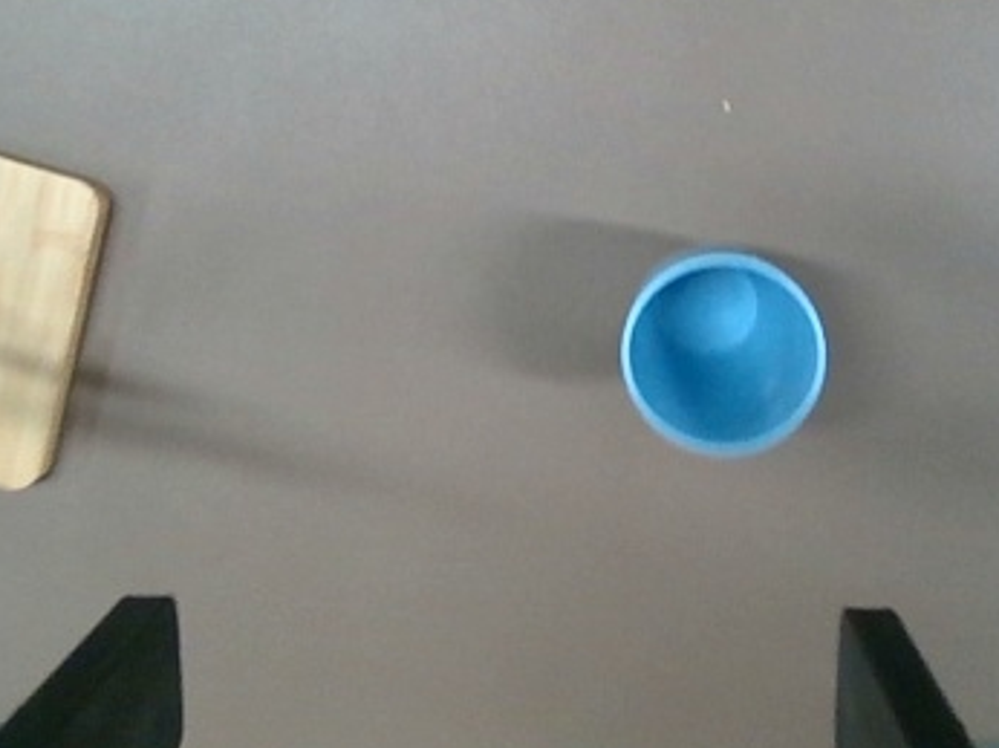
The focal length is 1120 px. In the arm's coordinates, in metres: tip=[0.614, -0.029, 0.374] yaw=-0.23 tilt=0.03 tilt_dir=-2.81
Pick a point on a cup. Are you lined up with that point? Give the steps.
Cup: at (723, 353)
Going straight down, the gripper lands at: (581, 294)
Error right in the image ≈ 0.067 m
Error up in the image ≈ -0.028 m
Image right, in the arm's axes = (cos(yaw), sin(yaw)) = (cos(-0.23), sin(-0.23)) = (0.974, -0.228)
Image up, in the arm's axes = (-sin(yaw), cos(yaw)) = (0.228, 0.974)
Move = error right × image right + error up × image up = 0.067 × (0.974, -0.228) + (-0.028) × (0.228, 0.974) = (0.059, -0.043) m
Target = tip + move = (0.614, -0.029) + (0.059, -0.043) = (0.673, -0.072) m
Length of the move = √(0.059² + (-0.043)²) = 0.073 m
Lined up (within 0.02 m)? 0.073 ≥ 0.02, so no
